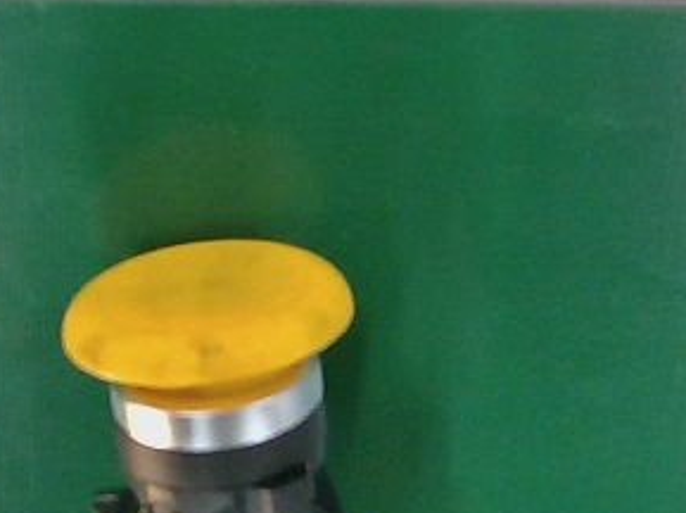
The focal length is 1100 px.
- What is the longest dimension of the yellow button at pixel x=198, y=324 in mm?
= 41
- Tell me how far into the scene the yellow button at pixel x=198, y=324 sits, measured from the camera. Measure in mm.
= 152
